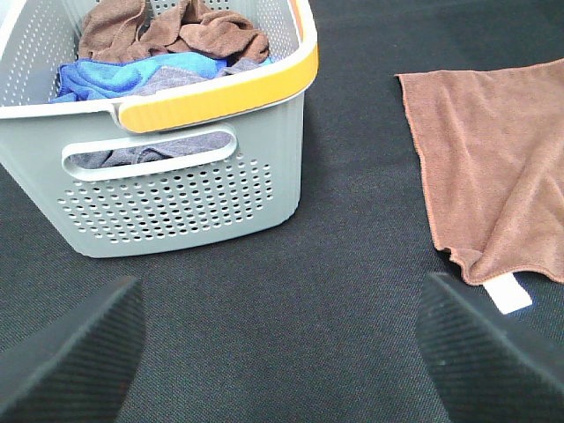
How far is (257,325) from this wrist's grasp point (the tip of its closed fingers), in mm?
268

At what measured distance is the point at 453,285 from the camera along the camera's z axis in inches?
4.33

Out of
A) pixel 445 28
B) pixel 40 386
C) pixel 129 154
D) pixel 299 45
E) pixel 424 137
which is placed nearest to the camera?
pixel 40 386

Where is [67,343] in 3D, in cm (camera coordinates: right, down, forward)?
(-4.0, 2.8, 8.2)

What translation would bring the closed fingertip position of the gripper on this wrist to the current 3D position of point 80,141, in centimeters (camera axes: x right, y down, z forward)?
(-13.7, -6.7, 17.9)

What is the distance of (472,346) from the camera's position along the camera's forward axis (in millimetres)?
93

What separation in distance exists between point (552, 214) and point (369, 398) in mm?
261

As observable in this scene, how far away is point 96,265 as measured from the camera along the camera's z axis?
42.0 cm

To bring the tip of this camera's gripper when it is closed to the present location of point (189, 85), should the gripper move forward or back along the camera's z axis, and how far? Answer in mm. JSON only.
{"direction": "forward", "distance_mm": 158}

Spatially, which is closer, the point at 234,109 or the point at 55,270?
the point at 234,109

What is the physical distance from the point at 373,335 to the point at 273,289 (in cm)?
9.4

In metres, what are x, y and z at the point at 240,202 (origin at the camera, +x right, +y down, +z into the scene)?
(-0.036, 0.009, 0.385)

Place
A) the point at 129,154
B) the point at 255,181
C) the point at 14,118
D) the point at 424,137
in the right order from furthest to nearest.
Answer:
1. the point at 424,137
2. the point at 129,154
3. the point at 255,181
4. the point at 14,118

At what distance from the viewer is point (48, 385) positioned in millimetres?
73

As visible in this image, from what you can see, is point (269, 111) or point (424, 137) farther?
point (424, 137)

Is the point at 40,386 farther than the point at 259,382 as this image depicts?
No

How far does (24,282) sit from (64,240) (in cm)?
5.2

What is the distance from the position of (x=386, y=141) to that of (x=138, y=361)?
0.44m

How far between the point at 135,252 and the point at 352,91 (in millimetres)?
342

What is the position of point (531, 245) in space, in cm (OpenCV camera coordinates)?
(23.4, 4.9, 40.8)

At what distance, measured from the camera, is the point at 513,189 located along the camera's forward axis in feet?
1.50

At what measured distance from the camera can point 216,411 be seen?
13.11 inches

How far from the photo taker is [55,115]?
10.83 inches

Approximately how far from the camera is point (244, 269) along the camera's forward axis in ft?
1.35

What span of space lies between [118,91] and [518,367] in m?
0.48

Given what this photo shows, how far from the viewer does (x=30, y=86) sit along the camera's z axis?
0.42 metres

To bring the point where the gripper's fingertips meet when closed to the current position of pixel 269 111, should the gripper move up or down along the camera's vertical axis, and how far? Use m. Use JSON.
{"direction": "up", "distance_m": 0.090}
